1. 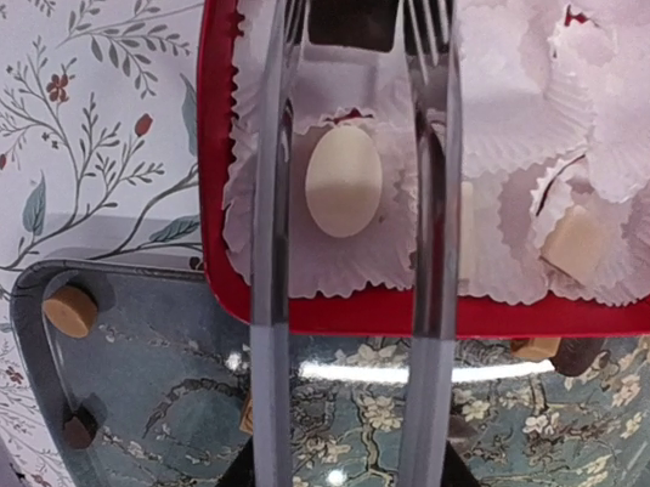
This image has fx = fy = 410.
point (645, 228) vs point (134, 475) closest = point (645, 228)
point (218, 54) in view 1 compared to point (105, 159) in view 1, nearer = point (218, 54) in view 1
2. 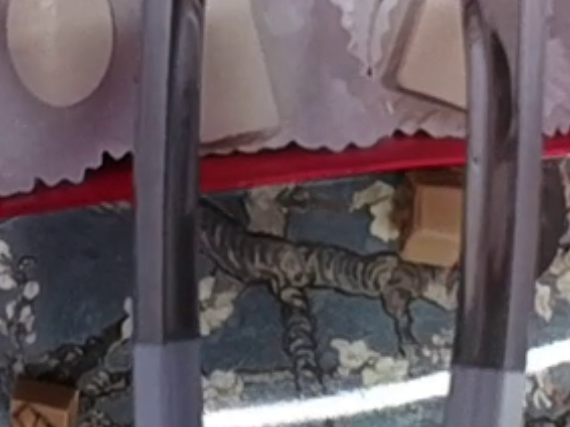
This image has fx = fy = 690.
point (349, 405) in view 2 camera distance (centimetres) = 21.4
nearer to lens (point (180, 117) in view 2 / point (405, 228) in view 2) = point (180, 117) in view 2
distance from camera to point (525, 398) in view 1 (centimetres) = 19.6
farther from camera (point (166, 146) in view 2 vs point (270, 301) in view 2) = point (270, 301) in view 2
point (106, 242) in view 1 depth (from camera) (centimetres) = 17.3
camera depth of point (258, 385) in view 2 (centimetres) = 20.8
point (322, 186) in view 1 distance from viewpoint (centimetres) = 14.3
